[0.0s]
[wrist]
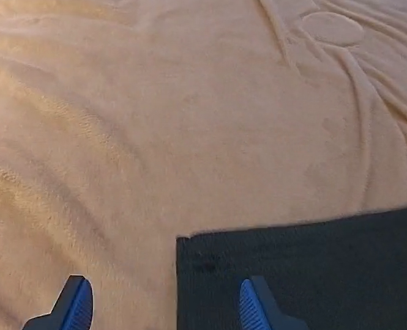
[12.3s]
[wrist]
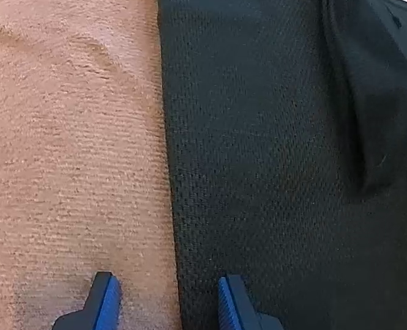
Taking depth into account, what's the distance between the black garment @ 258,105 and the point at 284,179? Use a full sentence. distance from the black garment @ 258,105 to the point at 284,179 is roughly 3.0 centimetres
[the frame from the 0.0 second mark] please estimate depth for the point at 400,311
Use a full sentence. The camera sees the point at 400,311 at a depth of 13.5 centimetres.
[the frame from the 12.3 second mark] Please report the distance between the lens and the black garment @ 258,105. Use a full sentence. The distance from the camera to the black garment @ 258,105 is 14.1 centimetres.
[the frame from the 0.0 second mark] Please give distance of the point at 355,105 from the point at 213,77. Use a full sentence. Measured in 3D, the distance from the point at 355,105 to the point at 213,77 is 8.9 centimetres.
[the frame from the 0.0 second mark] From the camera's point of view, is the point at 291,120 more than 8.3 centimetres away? yes
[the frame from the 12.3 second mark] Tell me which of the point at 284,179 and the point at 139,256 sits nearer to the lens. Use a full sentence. Of the point at 284,179 and the point at 139,256, nearest the camera position is the point at 139,256.
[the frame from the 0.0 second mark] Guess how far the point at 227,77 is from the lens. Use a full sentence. The range from the camera to the point at 227,77 is 22.7 centimetres.
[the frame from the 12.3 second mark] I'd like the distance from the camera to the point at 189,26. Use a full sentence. The camera is separated from the point at 189,26 by 14.0 centimetres.
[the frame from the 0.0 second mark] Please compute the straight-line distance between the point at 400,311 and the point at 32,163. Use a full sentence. The segment joining the point at 400,311 and the point at 32,163 has a length of 19.8 centimetres.
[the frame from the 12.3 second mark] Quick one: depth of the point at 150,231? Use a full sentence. The point at 150,231 lies at roughly 11.3 centimetres from the camera.
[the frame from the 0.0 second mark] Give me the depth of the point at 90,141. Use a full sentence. The z-distance from the camera to the point at 90,141 is 20.0 centimetres.
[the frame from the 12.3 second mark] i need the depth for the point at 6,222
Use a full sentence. The point at 6,222 sits 9.4 centimetres from the camera.
